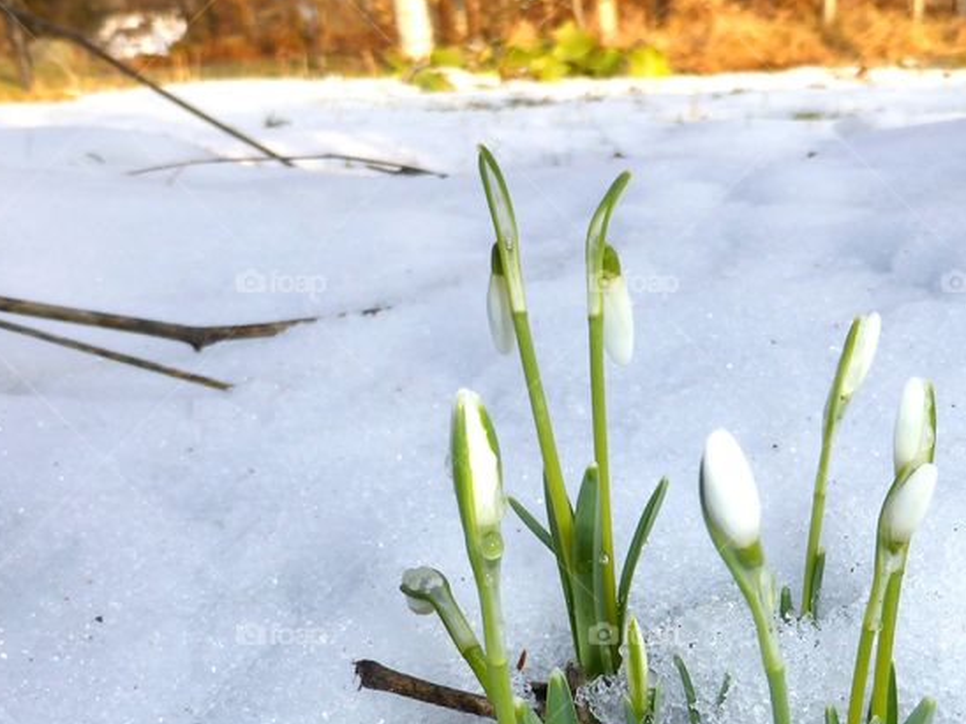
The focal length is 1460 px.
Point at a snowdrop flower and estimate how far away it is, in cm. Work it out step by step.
Position in the image: (832, 420)
Opposite edges: (801, 613), (864, 314)
Apparent span = sqrt((864 - 801)^2 + (613 - 314)^2) = 306 px
Real span ≈ 5.5 cm
Distance from the camera = focal length * real span / apparent span = 1460 * 5.5 / 306 = 26.2 cm
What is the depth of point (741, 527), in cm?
21.7
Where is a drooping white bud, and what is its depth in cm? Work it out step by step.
Position in the image: (476, 464)
Opposite edges: (464, 391), (489, 531)
Apparent span = sqrt((489 - 464)^2 + (531 - 391)^2) = 142 px
Real span ≈ 2.2 cm
Distance from the camera = focal length * real span / apparent span = 1460 * 2.2 / 142 = 22.6 cm
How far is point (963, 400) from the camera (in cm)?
37.7
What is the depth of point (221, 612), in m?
0.341
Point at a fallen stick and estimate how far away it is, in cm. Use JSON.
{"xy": [483, 710], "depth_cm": 30.1}
